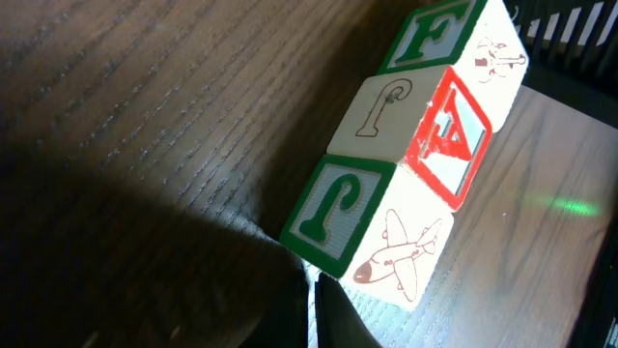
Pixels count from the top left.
<question>Quick check: the big pale cube at (370, 223) wider than 50 millimeters?</question>
<answer>no</answer>
<question>Please tell me how long the big pale cube at (370, 223) is.</question>
<answer>approximately 41 millimeters</answer>
<question>I want to know how far the block at (458, 33) is from the airplane drawing at (391, 261).</question>
<answer>approximately 63 millimeters</answer>
